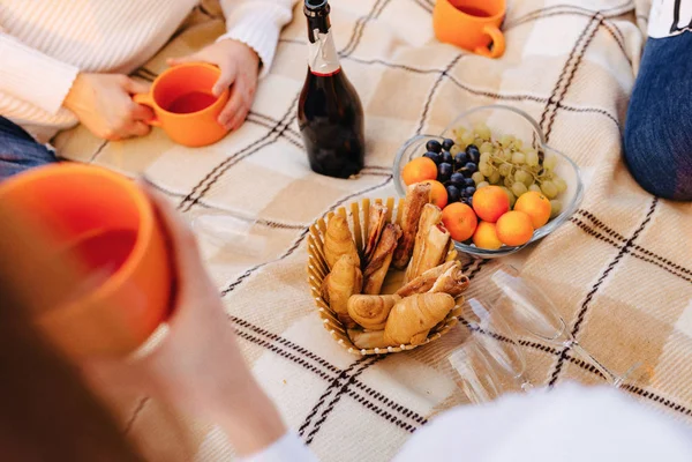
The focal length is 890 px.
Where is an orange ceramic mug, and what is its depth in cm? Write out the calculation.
Pixel: (187, 104)
Endpoints: (167, 69), (210, 143)
Span in the image = √((210 − 167)² + (143 − 69)²) = 86 px
Actual span ≈ 11.2 cm
Distance = focal length × actual span / span in the image = 890 × 11.2 / 86 = 115.9 cm
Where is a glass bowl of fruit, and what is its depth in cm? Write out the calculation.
Pixel: (493, 179)
Endpoints: (400, 149), (576, 207)
Span in the image = √((576 − 400)² + (207 − 149)²) = 185 px
Actual span ≈ 21.4 cm
Distance = focal length × actual span / span in the image = 890 × 21.4 / 185 = 103.0 cm
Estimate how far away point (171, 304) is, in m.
0.59
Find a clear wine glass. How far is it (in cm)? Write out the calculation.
Pixel: (543, 318)
Endpoints: (493, 275), (621, 385)
Span in the image = √((621 − 493)² + (385 − 275)²) = 169 px
Actual span ≈ 17.9 cm
Distance = focal length × actual span / span in the image = 890 × 17.9 / 169 = 94.3 cm
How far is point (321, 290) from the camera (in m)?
0.94
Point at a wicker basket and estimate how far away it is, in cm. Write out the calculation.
Pixel: (389, 283)
Endpoints: (328, 214), (407, 349)
Span in the image = √((407 − 328)² + (349 − 214)²) = 156 px
Actual span ≈ 17.0 cm
Distance = focal length × actual span / span in the image = 890 × 17.0 / 156 = 97.0 cm
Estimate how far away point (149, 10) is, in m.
1.24
